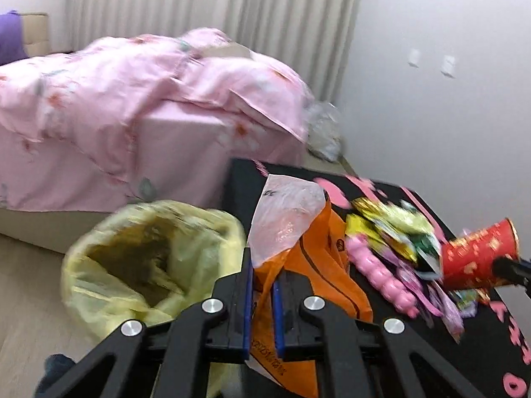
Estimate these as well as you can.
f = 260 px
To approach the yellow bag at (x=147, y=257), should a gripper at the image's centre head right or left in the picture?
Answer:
Left
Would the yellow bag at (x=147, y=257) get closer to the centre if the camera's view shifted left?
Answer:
Yes
